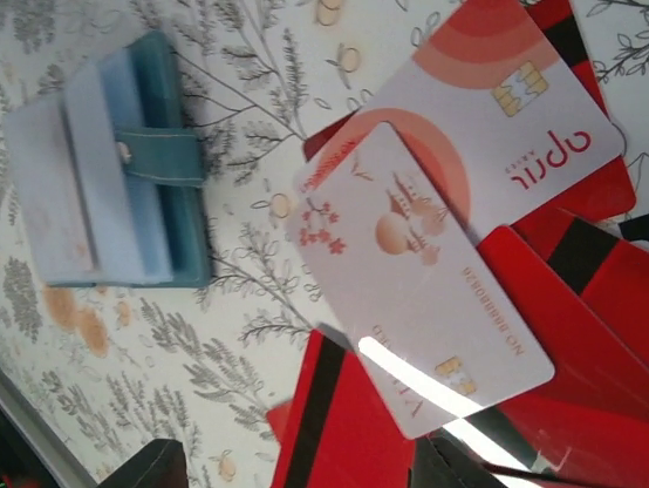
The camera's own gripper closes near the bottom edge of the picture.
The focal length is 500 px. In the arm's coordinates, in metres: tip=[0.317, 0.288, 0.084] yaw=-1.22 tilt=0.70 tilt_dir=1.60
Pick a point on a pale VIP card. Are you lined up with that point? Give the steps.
Pale VIP card: pixel (436, 329)
Where the gripper would land if lowered vertically: (455, 356)
Offset right in the image: about -0.006 m
Offset up in the image: about 0.007 m
Image right, in the arm's axes = (cos(yaw), sin(yaw)) = (cos(-1.22), sin(-1.22)) = (0.344, -0.939)
Image up, in the arm's axes = (-sin(yaw), cos(yaw)) = (0.939, 0.344)
Move = offset right * image right + offset up * image up = -0.006 * (0.344, -0.939) + 0.007 * (0.939, 0.344) = (0.005, 0.008) m
Target = tip + move = (0.317, 0.288) + (0.005, 0.008) = (0.322, 0.296) m
Length of the move = sqrt(0.005^2 + 0.008^2) = 0.009 m
Lined up (within 0.02 m)? 0.009 < 0.02, so yes
